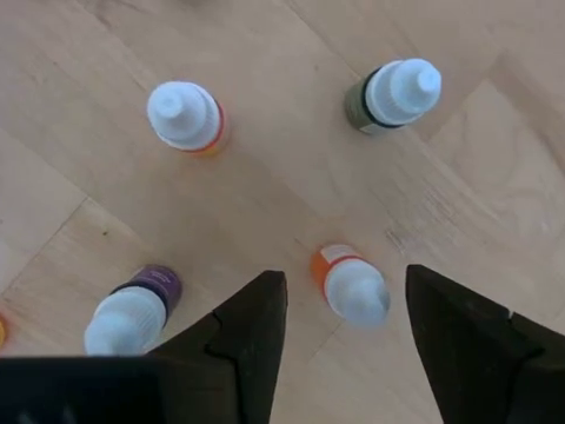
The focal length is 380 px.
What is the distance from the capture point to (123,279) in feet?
0.43

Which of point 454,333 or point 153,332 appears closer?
point 454,333

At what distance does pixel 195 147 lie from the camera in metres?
0.10

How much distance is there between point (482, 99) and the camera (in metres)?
0.13

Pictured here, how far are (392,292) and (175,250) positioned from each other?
0.08 m

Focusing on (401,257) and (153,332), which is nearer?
(153,332)

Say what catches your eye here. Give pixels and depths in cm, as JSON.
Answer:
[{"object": "orange-banded bottle", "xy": [351, 283], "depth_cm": 10.2}]

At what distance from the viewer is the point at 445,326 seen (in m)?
0.08

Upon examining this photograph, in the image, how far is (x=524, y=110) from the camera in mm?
132

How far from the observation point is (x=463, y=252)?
137 mm

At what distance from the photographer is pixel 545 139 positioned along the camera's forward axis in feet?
0.44

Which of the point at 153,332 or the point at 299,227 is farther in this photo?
the point at 299,227

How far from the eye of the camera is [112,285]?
132mm

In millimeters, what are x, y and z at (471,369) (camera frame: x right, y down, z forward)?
(35, 29, 68)

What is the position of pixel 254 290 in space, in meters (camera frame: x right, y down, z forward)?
(-0.006, 0.017, 0.085)

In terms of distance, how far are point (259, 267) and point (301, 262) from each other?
0.59 inches

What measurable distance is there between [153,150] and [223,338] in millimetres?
84
